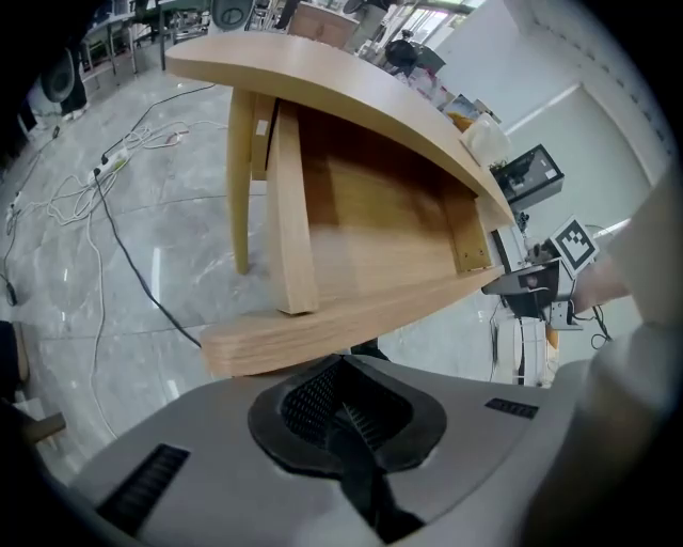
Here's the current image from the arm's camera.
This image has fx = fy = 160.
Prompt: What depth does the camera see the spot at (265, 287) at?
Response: It's about 47.1 cm away.

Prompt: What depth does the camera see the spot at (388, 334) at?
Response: It's about 62.0 cm away.

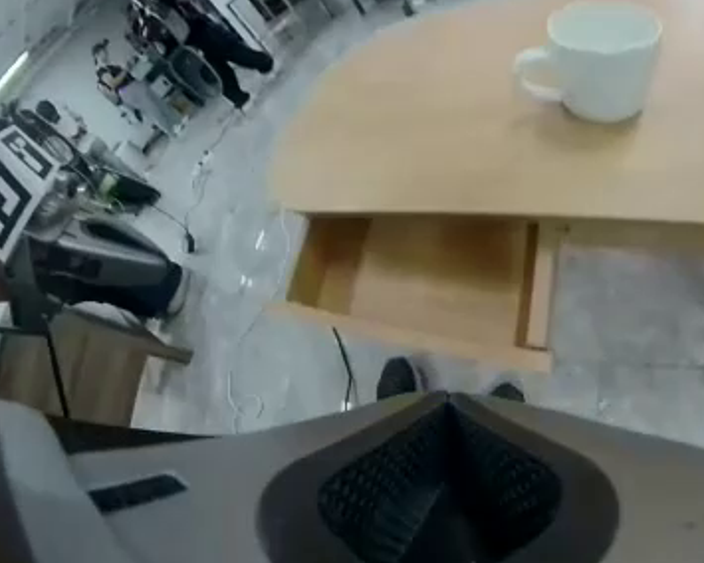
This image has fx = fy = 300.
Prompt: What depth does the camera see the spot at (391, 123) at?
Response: It's about 38.9 cm away.

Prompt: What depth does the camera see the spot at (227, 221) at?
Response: It's about 169.5 cm away.

